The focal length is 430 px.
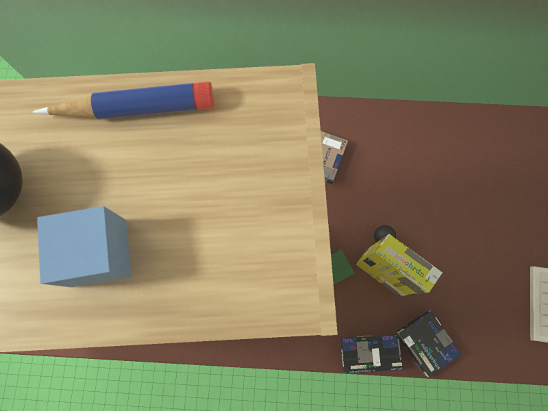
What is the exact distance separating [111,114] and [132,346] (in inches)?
23.03

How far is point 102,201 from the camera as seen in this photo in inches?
11.63

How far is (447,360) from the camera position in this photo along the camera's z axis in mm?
736

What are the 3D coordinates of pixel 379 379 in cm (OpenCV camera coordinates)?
(35.7, 58.6, 146.7)

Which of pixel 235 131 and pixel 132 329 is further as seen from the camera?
pixel 235 131

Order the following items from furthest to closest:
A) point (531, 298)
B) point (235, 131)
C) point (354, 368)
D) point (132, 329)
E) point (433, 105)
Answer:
point (433, 105) → point (531, 298) → point (354, 368) → point (235, 131) → point (132, 329)

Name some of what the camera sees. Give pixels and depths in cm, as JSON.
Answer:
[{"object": "block", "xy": [83, 247], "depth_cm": 24.9}, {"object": "box", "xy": [399, 268], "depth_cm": 63.6}, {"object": "marker", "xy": [137, 101], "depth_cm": 29.4}]

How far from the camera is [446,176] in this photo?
0.842m

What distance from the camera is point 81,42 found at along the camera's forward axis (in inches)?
38.34

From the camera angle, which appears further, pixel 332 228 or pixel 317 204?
pixel 332 228

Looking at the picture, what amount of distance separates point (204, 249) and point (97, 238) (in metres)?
0.068

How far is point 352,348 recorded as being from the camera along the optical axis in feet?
2.428

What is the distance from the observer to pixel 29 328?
0.905 feet

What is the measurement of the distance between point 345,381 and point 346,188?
0.892 meters

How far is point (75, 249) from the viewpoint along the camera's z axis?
0.249m

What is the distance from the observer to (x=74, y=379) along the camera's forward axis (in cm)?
147.3

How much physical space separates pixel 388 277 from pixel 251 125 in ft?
1.611

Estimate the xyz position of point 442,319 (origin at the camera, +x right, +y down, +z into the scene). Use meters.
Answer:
(0.303, 0.204, 0.779)
